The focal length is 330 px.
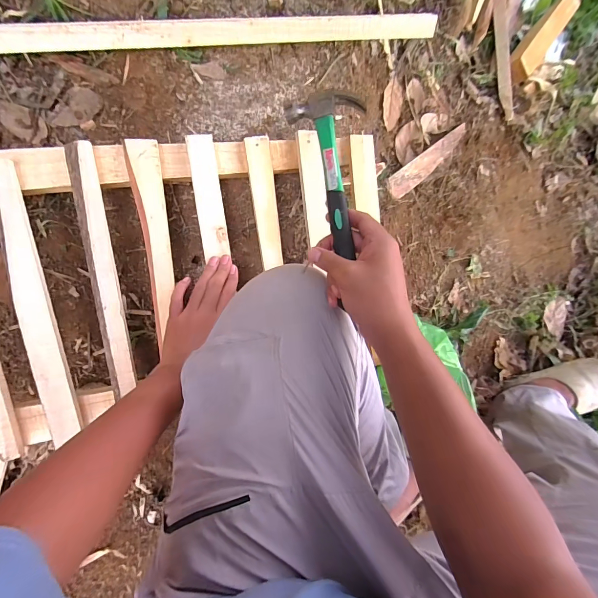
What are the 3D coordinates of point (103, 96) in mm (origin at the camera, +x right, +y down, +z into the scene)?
(-293, -304, 497)

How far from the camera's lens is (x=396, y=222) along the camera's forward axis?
2.422 feet

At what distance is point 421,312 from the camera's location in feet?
2.40

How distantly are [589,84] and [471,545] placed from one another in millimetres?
1491

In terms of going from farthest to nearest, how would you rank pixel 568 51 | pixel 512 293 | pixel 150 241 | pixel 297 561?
pixel 568 51 → pixel 512 293 → pixel 150 241 → pixel 297 561

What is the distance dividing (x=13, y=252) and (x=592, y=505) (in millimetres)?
801

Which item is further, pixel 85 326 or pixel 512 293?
pixel 512 293

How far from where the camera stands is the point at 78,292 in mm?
549

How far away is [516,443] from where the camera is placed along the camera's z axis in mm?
596

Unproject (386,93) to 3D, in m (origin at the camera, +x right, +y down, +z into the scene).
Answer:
(0.185, -0.438, 0.703)

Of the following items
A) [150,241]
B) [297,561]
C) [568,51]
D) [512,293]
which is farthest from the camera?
[568,51]

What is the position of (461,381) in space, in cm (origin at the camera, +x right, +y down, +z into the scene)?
(28.8, 14.6, 58.5)

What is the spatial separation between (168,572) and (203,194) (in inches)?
18.04

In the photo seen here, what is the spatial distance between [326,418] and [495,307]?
2.145 feet

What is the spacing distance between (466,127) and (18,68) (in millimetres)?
876

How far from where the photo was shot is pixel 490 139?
844mm

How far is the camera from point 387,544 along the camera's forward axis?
0.33 meters

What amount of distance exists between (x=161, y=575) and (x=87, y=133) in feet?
1.95

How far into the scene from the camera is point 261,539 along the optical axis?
1.072 ft

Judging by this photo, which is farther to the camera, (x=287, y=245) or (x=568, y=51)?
(x=568, y=51)

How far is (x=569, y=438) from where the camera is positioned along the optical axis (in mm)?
533

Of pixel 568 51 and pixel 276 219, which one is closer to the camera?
pixel 276 219

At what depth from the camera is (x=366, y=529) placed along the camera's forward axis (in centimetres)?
32.8
